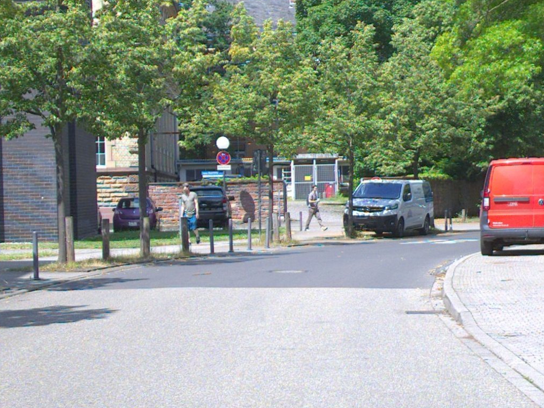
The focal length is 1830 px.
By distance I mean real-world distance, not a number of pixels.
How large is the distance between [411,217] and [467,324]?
132 ft

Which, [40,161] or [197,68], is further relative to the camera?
[40,161]

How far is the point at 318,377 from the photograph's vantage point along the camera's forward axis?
14351 millimetres

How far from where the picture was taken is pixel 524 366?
15138 mm

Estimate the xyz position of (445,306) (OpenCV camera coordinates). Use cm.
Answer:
(214, 125, 2254)

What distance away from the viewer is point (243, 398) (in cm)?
1298

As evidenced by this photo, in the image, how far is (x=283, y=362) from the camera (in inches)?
617

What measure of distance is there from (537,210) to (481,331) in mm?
14743

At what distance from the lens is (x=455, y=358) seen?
15.9 metres

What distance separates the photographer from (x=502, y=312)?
791 inches

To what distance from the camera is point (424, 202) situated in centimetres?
6090

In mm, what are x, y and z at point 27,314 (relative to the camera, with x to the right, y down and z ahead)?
(-3007, 1356, 22664)

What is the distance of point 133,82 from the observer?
34.2 meters

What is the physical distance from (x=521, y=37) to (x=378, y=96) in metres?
14.4

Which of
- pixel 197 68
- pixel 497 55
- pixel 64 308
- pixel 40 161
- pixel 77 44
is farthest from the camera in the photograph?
pixel 40 161

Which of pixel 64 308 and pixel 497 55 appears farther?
pixel 497 55

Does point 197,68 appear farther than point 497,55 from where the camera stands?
No

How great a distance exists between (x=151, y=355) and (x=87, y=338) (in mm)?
2355

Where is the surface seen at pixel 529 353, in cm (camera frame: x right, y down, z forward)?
(226, 131, 1602)

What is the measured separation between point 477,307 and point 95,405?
8.74 metres

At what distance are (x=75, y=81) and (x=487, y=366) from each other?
2106 centimetres

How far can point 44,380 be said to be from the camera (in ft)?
47.0

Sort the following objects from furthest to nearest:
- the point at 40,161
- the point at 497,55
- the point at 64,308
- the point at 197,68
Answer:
the point at 40,161 > the point at 497,55 > the point at 197,68 > the point at 64,308
